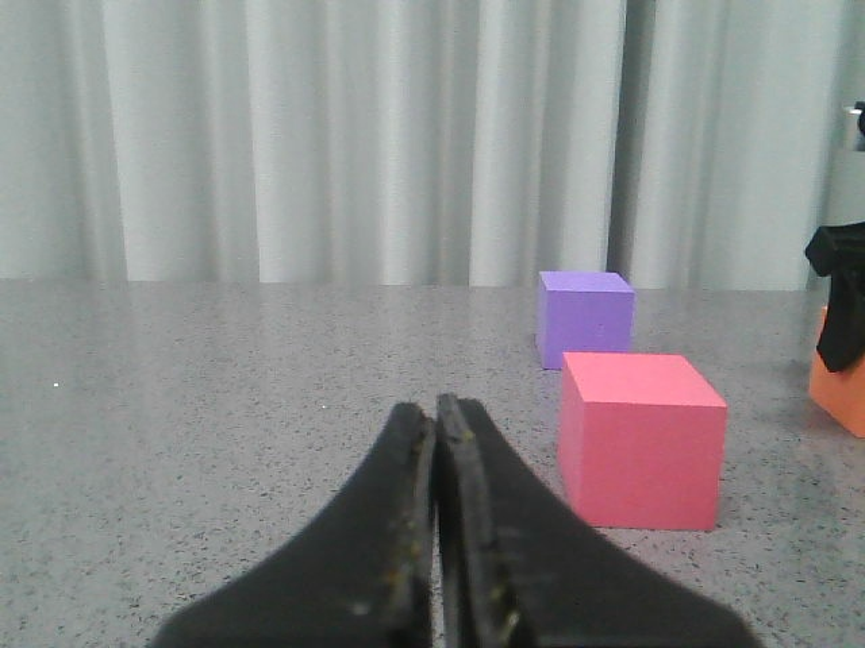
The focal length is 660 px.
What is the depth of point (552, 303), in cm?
46.6
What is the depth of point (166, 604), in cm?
24.6
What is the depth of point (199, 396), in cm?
42.8
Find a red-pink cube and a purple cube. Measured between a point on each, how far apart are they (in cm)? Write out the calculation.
Red-pink cube: pixel (644, 419), depth ≈ 27.8 cm
Purple cube: pixel (584, 307), depth ≈ 46.5 cm
Gap in the image plane ≈ 4.7 cm
Depth gap = 46.5 − 27.8 = 18.7 cm
Distance = √(gap in the image plane² + depth gap²) = √(4.7² + 18.7²) = 19.3 cm
